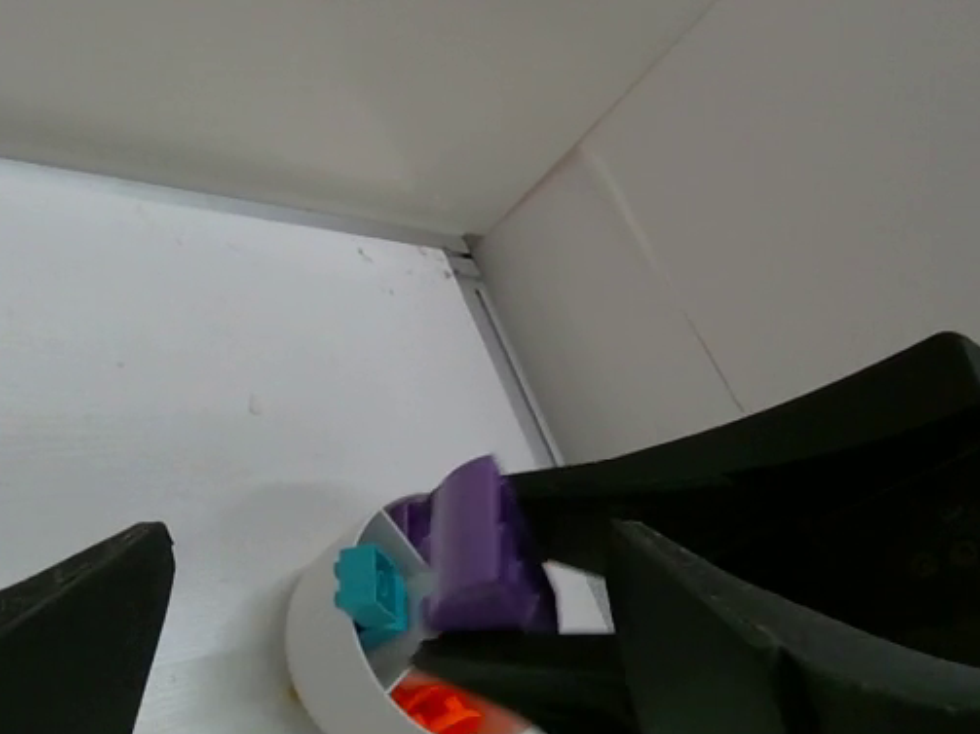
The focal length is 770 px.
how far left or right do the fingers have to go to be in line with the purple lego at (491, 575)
right 2.3 cm

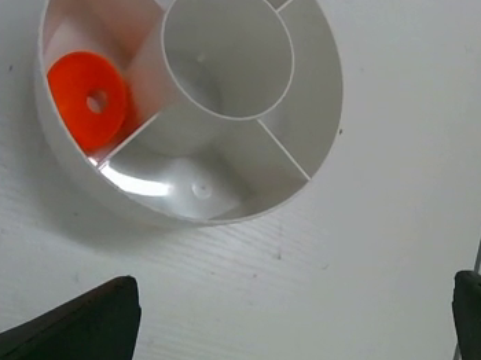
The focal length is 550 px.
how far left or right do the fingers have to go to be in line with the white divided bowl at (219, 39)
left 4.2 cm

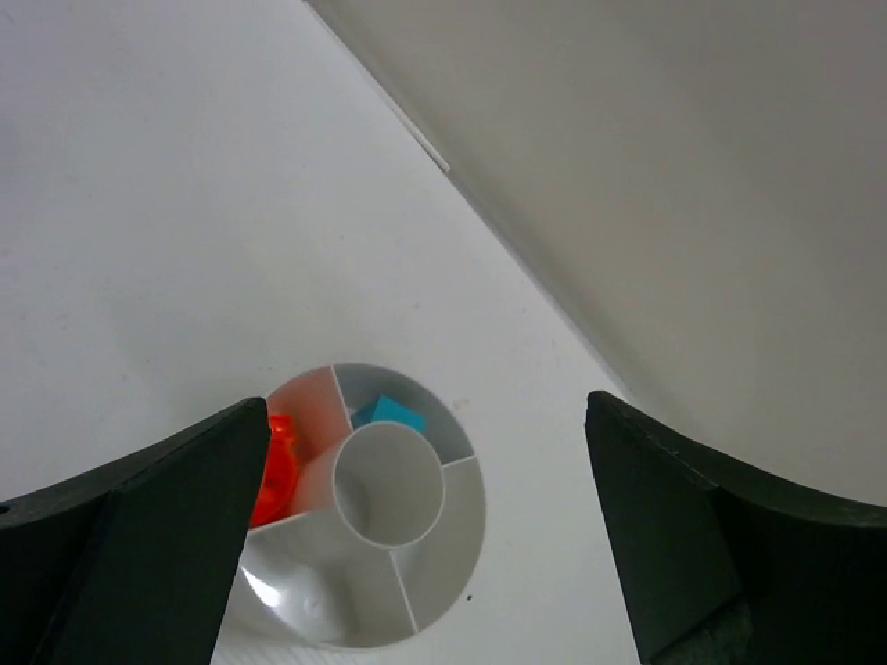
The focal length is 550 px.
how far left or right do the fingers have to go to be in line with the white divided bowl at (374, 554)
left 2.9 cm

